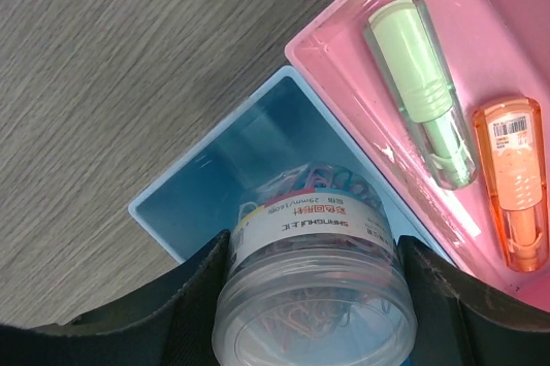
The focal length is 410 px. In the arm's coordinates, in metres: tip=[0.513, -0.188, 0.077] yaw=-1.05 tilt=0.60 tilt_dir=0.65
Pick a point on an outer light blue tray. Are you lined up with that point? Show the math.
Outer light blue tray: pixel (283, 129)
Where the gripper would land, going straight down: (321, 240)
Gap right in the picture ≈ -0.023 m
Gap up in the picture ≈ 0.034 m
Picture right, in the arm's axes = (cos(yaw), sin(yaw)) = (cos(-1.05), sin(-1.05)) = (0.498, -0.867)
Picture up, in the arm's axes = (-sin(yaw), cos(yaw)) = (0.867, 0.498)
Move = gap right × picture right + gap up × picture up = -0.023 × (0.498, -0.867) + 0.034 × (0.867, 0.498) = (0.018, 0.037) m
Target = tip + move = (0.513, -0.188) + (0.018, 0.037) = (0.531, -0.151) m
Distance to move = √(0.018² + 0.037²) = 0.041 m
Lined up (within 0.02 m)? 0.041 ≥ 0.02, so no
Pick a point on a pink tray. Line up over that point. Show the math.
Pink tray: pixel (526, 23)
Where the gripper would land, going straight down: (321, 240)
Gap right in the picture ≈ 0.076 m
Gap up in the picture ≈ 0.078 m
Picture right, in the arm's axes = (cos(yaw), sin(yaw)) = (cos(-1.05), sin(-1.05)) = (0.498, -0.867)
Picture up, in the arm's axes = (-sin(yaw), cos(yaw)) = (0.867, 0.498)
Move = gap right × picture right + gap up × picture up = 0.076 × (0.498, -0.867) + 0.078 × (0.867, 0.498) = (0.105, -0.027) m
Target = tip + move = (0.513, -0.188) + (0.105, -0.027) = (0.618, -0.215) m
Distance to move = √(0.105² + (-0.027)²) = 0.108 m
Lined up to begin with (within 0.02 m)? 0.108 ≥ 0.02, so no
